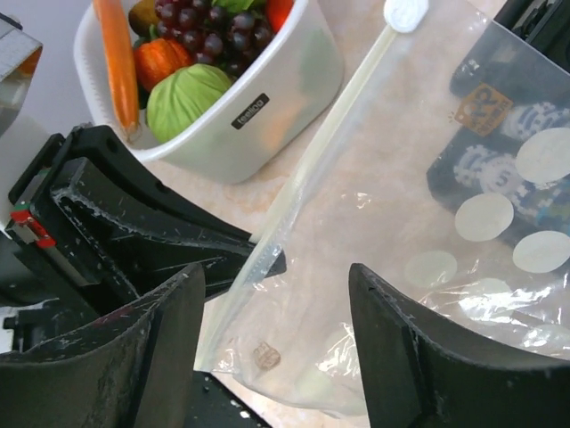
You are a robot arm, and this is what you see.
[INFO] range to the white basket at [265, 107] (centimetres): 39.6
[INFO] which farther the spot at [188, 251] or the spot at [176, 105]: spot at [176, 105]
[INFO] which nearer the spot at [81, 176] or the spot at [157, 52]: spot at [81, 176]
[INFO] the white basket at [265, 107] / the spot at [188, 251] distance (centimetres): 24.0
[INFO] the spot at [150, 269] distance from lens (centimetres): 20.1
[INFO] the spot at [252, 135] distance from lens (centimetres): 41.7
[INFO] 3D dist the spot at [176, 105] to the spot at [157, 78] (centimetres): 8.2
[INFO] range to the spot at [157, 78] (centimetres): 43.5
